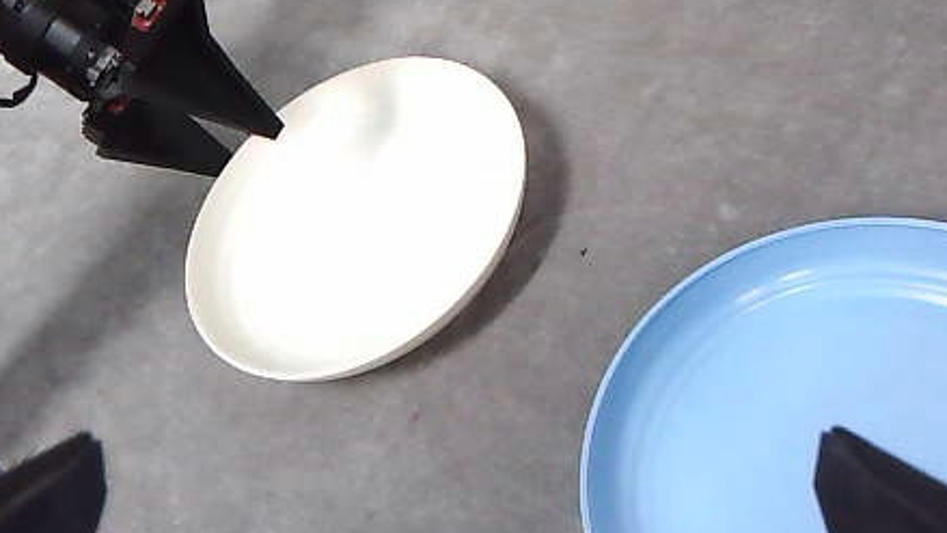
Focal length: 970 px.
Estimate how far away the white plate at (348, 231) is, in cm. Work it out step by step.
True size ≈ 19.5 cm
Edges: (213, 350), (502, 93)
Size in the image = √((502 - 213)² + (350 - 93)²) = 387 px
Depth = focal length · true size / size in the image = 970 · 19.5 / 387 = 48.9 cm
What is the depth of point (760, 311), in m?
0.391
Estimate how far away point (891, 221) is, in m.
0.372
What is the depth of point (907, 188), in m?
0.406
